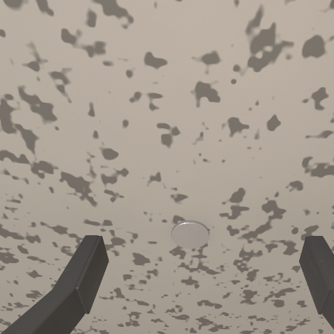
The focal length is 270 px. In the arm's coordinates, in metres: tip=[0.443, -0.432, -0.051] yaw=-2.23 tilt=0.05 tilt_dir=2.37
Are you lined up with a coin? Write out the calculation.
Coin: at (190, 234)
Spot straight below the gripper: (204, 228)
Gap right in the image ≈ -0.007 m
Gap up in the image ≈ -0.004 m
Image right, in the arm's axes = (cos(yaw), sin(yaw)) = (cos(-2.23), sin(-2.23)) = (-0.612, -0.790)
Image up, in the arm's axes = (-sin(yaw), cos(yaw)) = (0.790, -0.612)
Move = gap right × image right + gap up × image up = -0.007 × (-0.612, -0.790) + (-0.004) × (0.790, -0.612) = (0.001, 0.008) m
Goal = tip + move = (0.443, -0.432) + (0.001, 0.008) = (0.444, -0.424) m
Distance to move = √(0.001² + 0.008²) = 0.008 m
Lined up (within 0.02 m)? 0.008 < 0.02, so yes
